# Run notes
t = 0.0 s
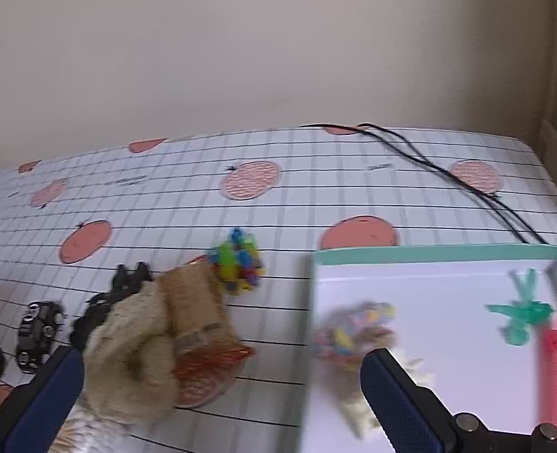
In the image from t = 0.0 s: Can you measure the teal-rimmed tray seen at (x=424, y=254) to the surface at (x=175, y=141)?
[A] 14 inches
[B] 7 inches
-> A
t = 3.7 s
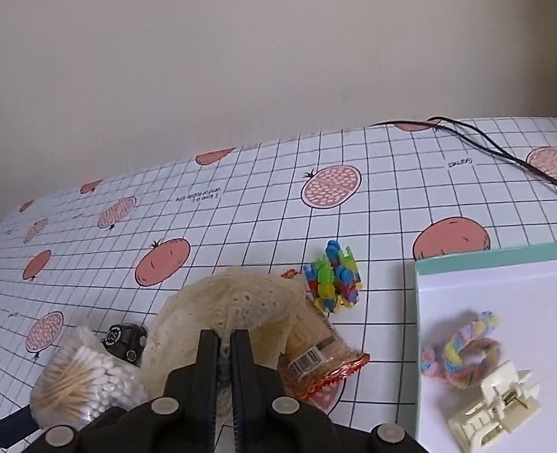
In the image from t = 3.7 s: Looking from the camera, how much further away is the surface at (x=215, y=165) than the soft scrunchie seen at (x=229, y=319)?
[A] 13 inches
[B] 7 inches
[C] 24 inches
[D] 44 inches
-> A
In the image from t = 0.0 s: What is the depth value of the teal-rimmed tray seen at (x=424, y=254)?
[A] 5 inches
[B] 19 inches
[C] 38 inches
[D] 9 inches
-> D
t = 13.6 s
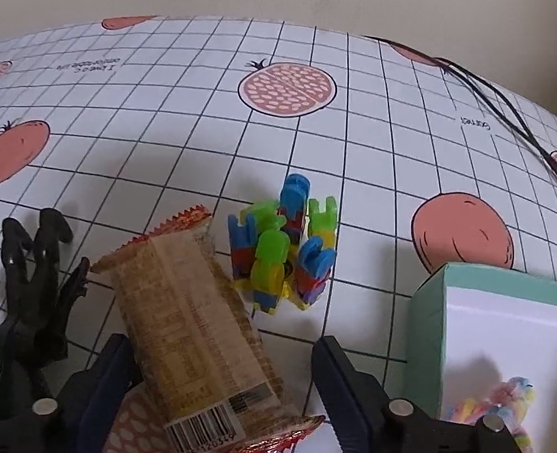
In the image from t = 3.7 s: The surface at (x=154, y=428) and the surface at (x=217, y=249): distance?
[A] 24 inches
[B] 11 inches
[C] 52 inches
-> B
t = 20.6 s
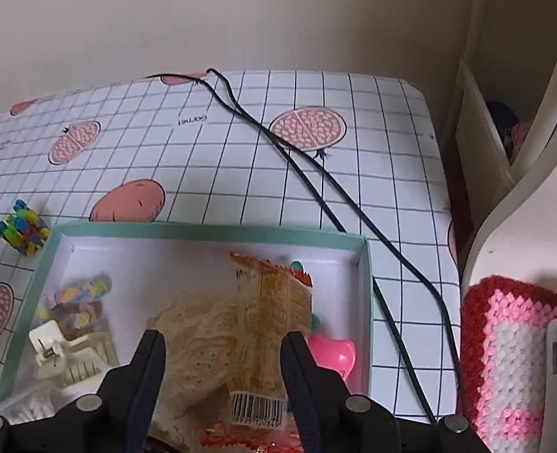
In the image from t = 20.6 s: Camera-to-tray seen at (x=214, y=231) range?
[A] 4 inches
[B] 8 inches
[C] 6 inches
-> B
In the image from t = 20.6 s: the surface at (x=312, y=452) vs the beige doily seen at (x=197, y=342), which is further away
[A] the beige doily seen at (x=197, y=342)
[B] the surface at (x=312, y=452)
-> A
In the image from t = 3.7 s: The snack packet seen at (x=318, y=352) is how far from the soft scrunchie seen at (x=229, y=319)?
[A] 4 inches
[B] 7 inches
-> A
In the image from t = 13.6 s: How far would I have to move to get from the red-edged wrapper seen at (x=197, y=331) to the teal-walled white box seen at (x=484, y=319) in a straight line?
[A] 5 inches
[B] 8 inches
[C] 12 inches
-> A
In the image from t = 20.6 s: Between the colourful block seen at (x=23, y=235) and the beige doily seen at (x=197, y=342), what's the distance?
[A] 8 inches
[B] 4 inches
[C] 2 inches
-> A
